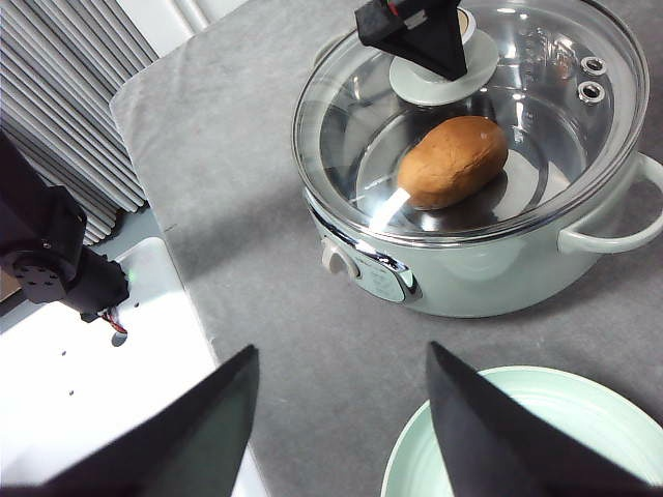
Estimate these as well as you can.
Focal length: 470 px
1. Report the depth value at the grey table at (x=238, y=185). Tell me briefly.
Its depth is about 0.553 meters.
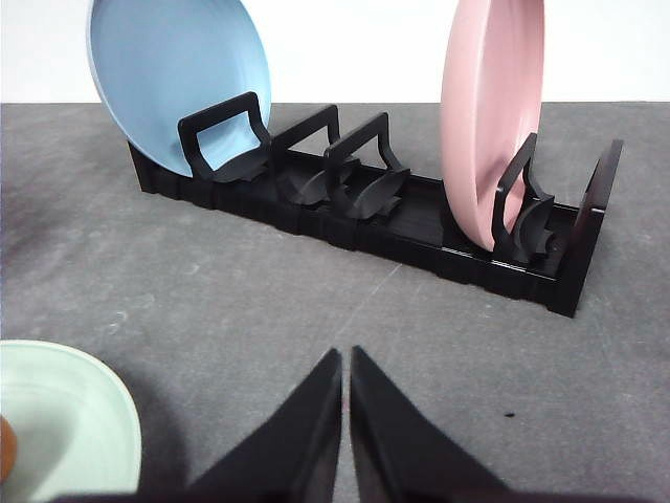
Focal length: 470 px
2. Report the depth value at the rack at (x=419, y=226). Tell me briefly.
Its depth is about 0.398 meters.
